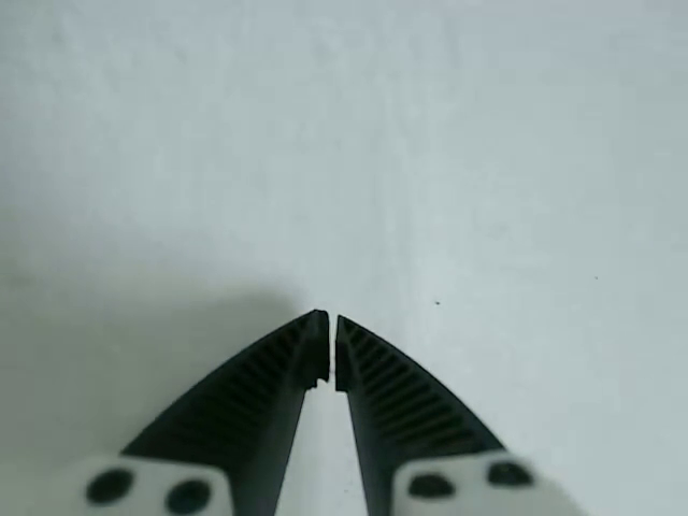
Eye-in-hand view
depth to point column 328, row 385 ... 5 inches.
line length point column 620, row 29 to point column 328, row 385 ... 6 inches.
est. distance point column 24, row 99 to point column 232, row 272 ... 3 inches.
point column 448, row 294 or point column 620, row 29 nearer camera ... Point column 448, row 294.
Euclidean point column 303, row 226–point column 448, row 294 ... 2 inches.
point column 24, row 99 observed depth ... 5 inches.
